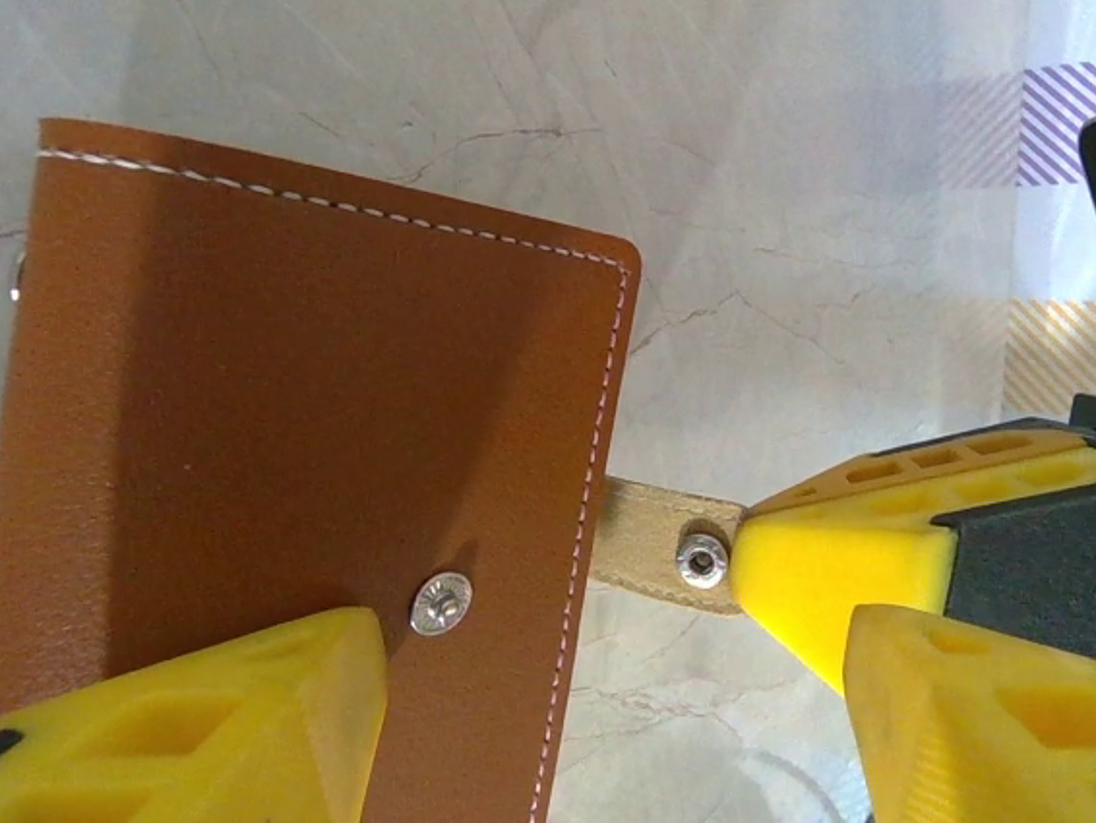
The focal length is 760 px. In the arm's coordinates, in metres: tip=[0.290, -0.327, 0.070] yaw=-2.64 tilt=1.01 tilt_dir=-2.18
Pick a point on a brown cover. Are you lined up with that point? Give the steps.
Brown cover: pixel (304, 388)
Spot straight below the gripper: (483, 609)
Gap right in the image ≈ -0.023 m
Gap up in the image ≈ 0.033 m
Image right, in the arm's axes = (cos(yaw), sin(yaw)) = (cos(-2.64), sin(-2.64)) = (-0.877, -0.481)
Image up, in the arm's axes = (-sin(yaw), cos(yaw)) = (0.481, -0.877)
Move = gap right × image right + gap up × image up = -0.023 × (-0.877, -0.481) + 0.033 × (0.481, -0.877) = (0.036, -0.018) m
Target = tip + move = (0.290, -0.327) + (0.036, -0.018) = (0.326, -0.345) m
Length of the move = √(0.036² + (-0.018)²) = 0.040 m
Lined up (within 0.02 m)? 0.040 ≥ 0.02, so no
